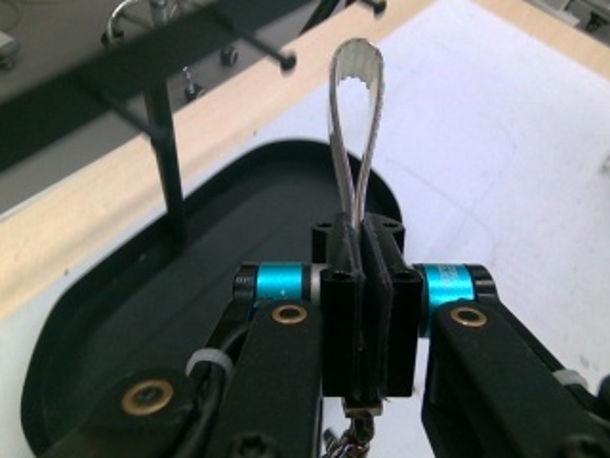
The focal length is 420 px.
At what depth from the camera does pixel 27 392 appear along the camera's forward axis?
24.0cm

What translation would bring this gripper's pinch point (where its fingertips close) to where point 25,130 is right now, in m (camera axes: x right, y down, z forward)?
(-0.106, -0.041, 0.027)

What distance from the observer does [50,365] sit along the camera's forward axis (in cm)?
26.5

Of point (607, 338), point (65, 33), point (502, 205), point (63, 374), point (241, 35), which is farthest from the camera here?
point (65, 33)

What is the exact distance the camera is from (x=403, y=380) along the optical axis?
8.1 cm

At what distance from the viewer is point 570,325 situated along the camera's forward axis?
33.7 centimetres

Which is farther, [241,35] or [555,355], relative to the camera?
[555,355]

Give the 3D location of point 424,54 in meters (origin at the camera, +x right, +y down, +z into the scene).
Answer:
(0.143, -0.210, 0.493)

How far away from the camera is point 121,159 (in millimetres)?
383

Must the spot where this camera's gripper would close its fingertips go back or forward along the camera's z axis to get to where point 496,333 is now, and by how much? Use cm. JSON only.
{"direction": "back", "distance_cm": 4.7}

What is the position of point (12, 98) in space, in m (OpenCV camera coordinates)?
(-0.094, -0.042, 0.134)

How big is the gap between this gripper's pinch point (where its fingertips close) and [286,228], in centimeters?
23.3

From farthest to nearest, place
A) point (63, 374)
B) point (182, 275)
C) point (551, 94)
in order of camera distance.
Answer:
point (551, 94) → point (182, 275) → point (63, 374)

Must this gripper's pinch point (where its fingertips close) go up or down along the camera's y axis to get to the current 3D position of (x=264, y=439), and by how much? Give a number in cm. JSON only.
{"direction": "down", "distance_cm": 1.7}

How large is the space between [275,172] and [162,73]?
200 mm

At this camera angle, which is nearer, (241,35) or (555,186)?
(241,35)

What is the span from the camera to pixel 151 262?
1.028 feet

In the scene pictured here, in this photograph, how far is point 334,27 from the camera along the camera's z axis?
521 millimetres

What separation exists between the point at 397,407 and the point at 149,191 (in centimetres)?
26.9

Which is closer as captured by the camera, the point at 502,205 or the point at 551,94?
the point at 502,205

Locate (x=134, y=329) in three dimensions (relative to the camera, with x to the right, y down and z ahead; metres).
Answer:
(-0.118, 0.069, 0.289)

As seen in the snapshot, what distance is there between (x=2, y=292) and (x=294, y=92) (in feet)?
1.058

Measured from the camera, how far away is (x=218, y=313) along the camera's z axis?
30.2 cm

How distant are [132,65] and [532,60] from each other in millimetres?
530

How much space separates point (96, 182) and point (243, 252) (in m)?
0.152

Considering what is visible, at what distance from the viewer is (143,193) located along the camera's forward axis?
367 millimetres

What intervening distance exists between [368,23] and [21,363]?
20.32 inches
